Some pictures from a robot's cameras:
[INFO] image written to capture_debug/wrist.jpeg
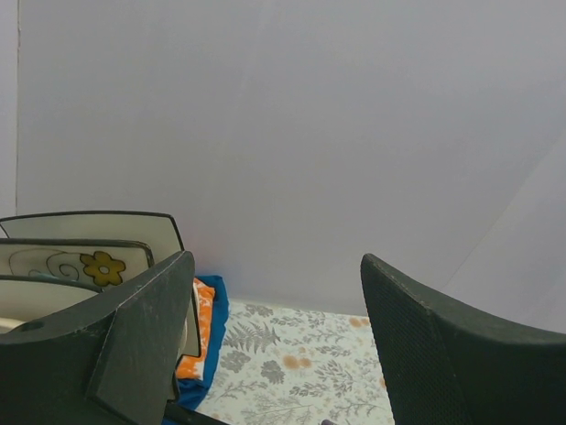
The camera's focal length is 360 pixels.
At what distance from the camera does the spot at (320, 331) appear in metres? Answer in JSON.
{"result_m": 0.987}
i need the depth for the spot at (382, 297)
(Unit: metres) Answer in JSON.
{"result_m": 0.117}
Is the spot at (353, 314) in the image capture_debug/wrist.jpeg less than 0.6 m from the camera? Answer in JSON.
{"result": false}
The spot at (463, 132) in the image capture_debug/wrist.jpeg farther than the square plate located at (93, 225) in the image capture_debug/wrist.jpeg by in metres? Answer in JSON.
{"result_m": 0.467}
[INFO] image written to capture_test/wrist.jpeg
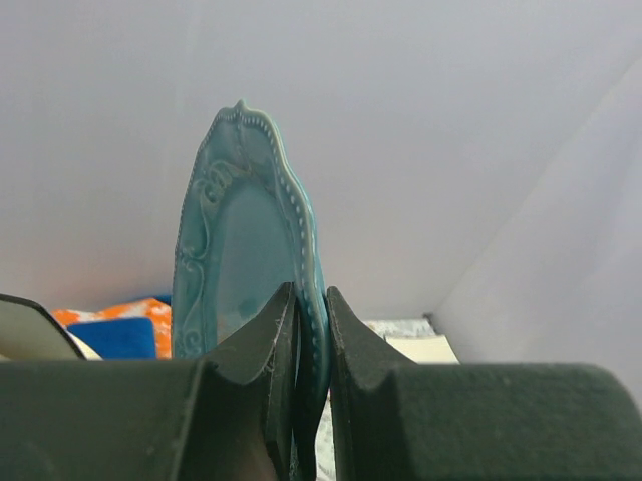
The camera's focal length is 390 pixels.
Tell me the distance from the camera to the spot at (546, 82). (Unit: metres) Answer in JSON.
{"result_m": 0.756}
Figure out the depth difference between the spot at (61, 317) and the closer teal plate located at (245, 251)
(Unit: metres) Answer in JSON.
{"result_m": 0.496}
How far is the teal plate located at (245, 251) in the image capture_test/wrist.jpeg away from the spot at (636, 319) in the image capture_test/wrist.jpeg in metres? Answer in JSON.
{"result_m": 0.858}
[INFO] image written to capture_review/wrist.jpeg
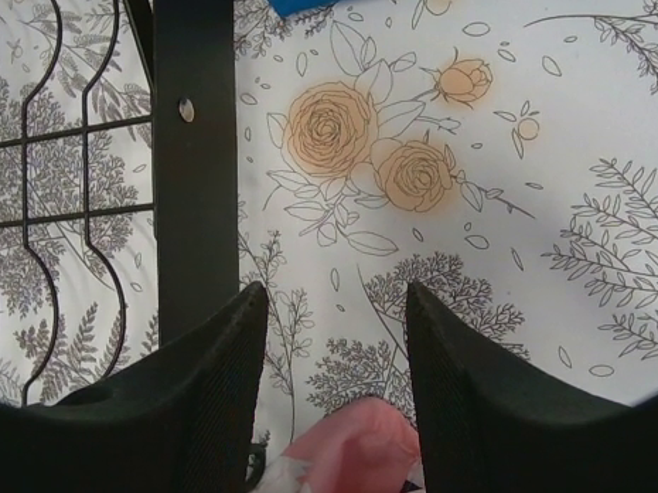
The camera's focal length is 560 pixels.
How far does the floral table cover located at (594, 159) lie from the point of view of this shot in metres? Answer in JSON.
{"result_m": 0.187}
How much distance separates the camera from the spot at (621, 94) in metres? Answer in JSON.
{"result_m": 0.184}
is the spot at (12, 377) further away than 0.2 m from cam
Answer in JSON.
{"result": true}
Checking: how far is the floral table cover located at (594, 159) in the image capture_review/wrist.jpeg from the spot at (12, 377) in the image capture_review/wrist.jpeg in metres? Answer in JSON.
{"result_m": 0.284}
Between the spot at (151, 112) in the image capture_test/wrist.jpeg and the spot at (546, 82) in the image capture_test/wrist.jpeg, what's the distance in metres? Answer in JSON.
{"result_m": 0.724}
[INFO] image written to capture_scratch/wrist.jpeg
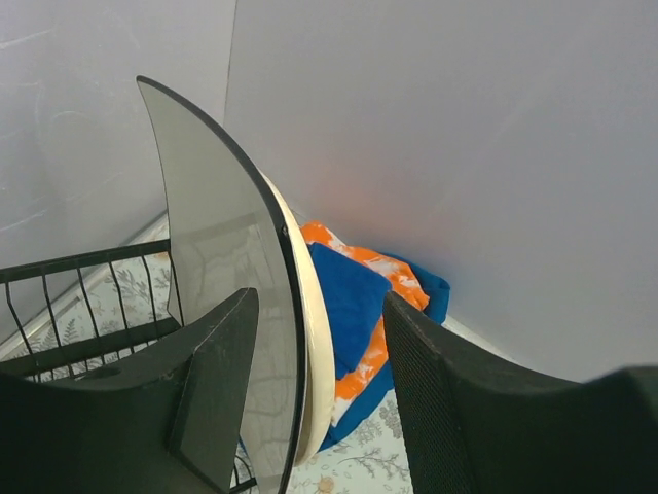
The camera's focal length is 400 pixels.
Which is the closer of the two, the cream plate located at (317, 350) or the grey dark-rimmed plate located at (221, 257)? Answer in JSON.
{"result": "cream plate"}
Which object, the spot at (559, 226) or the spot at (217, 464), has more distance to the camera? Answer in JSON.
{"result": "spot at (559, 226)"}
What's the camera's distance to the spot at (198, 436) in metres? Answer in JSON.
{"result_m": 0.082}
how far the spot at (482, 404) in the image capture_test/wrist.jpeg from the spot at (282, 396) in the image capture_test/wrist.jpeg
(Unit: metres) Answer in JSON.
{"result_m": 0.060}
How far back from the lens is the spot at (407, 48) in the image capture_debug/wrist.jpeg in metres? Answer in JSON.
{"result_m": 0.727}
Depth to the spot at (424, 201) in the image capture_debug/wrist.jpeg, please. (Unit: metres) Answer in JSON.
{"result_m": 0.949}
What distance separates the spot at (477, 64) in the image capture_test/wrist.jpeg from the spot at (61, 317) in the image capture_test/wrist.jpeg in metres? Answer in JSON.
{"result_m": 0.860}
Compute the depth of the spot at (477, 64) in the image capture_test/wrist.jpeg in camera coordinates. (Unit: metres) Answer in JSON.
{"result_m": 0.685}
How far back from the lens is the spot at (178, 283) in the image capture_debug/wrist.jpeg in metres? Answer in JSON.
{"result_m": 0.125}
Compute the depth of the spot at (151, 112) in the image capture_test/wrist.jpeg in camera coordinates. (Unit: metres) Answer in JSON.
{"result_m": 0.583}
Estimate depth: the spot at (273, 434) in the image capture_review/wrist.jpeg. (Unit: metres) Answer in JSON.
{"result_m": 0.230}
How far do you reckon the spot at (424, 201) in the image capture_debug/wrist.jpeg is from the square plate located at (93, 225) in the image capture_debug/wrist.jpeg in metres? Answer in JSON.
{"result_m": 0.806}
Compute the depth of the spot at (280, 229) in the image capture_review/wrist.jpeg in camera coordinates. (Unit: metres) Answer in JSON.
{"result_m": 0.230}
